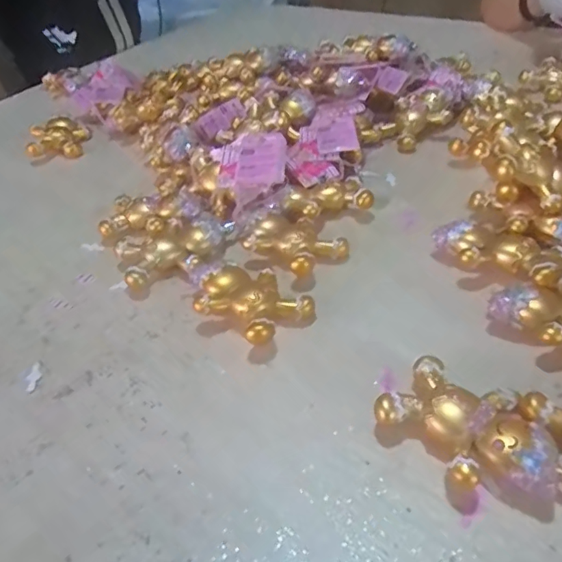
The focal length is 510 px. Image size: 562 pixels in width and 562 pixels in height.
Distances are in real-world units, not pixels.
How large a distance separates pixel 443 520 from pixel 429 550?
0.021 meters

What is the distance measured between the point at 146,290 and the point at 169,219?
0.099 meters

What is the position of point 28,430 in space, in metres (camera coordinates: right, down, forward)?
(-0.193, 0.115, 0.388)

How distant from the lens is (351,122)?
2.039ft

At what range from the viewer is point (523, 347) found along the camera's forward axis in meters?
0.408

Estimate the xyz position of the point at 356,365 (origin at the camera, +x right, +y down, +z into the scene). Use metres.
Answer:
(0.060, 0.068, 0.406)

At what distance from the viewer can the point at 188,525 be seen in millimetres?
324

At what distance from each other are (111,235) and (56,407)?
0.734ft

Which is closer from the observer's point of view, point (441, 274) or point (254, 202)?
point (441, 274)

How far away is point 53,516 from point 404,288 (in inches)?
13.09

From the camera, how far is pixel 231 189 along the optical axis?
565mm

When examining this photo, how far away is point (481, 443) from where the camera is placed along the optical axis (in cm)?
32.0

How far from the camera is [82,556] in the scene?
1.037 feet

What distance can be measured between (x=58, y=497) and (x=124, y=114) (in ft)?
1.901

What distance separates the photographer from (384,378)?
0.394 metres

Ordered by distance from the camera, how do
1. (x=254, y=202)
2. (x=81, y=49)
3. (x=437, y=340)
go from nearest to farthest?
(x=437, y=340), (x=254, y=202), (x=81, y=49)

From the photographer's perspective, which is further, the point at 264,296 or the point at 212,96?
the point at 212,96

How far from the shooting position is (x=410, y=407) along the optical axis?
1.131 feet

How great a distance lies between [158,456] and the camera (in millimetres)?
362

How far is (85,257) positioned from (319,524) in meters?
0.378

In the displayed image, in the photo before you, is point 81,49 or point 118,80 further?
point 81,49

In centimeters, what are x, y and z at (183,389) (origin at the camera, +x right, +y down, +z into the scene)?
(-7.9, 8.8, 40.8)

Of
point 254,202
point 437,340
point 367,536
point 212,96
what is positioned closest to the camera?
point 367,536
